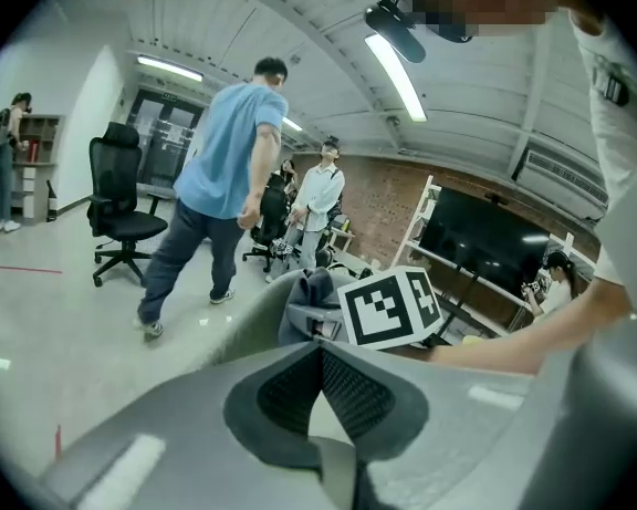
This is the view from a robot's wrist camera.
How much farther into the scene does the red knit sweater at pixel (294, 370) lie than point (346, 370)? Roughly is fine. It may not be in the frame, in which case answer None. None
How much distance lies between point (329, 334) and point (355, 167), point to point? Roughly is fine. 388 centimeters
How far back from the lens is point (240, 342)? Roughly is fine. 24 centimeters
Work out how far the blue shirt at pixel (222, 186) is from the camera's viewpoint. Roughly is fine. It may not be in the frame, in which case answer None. 65 centimeters
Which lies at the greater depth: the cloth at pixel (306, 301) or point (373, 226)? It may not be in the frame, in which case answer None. point (373, 226)
